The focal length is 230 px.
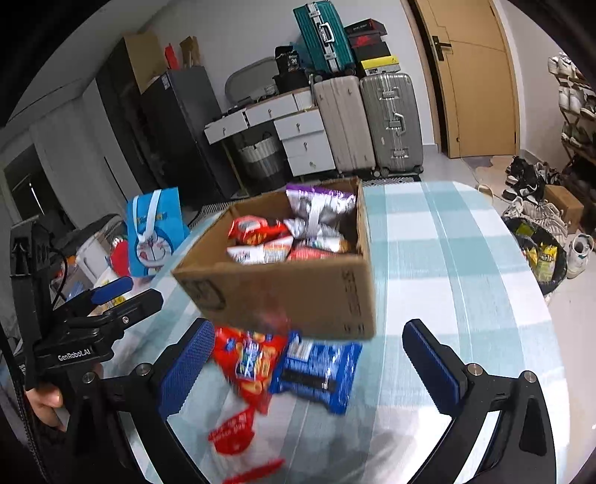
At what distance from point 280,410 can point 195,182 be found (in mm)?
2222

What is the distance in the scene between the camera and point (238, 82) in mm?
1580

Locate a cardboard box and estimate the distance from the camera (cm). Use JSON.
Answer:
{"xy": [298, 298], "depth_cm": 18.1}

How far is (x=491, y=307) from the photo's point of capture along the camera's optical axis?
0.181m

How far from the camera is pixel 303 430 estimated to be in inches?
6.11

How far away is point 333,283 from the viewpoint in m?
0.161

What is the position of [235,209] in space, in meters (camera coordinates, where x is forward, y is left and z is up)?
(0.317, 0.107, 0.071)

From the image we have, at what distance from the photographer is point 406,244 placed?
0.290 metres

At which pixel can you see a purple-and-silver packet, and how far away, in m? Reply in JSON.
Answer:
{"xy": [317, 201], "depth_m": 0.256}

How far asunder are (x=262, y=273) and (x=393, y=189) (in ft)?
1.139

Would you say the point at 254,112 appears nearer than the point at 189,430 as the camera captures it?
No

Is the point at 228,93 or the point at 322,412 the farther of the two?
the point at 228,93

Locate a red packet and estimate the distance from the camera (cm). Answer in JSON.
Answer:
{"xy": [249, 361], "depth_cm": 18.1}

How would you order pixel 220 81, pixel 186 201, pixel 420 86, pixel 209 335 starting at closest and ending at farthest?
pixel 209 335
pixel 420 86
pixel 220 81
pixel 186 201

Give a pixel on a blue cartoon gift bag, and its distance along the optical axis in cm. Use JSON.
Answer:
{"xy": [156, 227], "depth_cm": 51.7}

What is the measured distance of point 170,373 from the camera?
6.2cm

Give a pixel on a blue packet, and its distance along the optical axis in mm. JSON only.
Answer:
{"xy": [317, 372], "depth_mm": 169}

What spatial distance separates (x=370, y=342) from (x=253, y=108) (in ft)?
5.693

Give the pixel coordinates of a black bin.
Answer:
(539,253)

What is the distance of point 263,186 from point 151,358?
1769 millimetres

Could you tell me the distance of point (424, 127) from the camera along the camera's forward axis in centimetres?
162.6

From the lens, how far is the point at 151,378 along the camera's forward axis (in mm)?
57

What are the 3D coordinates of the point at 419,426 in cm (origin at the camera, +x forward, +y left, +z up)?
(12.9, -8.8, -13.5)
